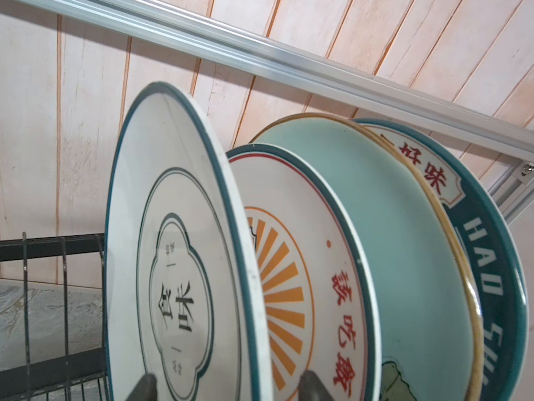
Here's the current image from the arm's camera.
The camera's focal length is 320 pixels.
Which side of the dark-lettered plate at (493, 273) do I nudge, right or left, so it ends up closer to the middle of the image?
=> right
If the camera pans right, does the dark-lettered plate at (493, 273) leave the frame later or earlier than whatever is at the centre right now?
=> later
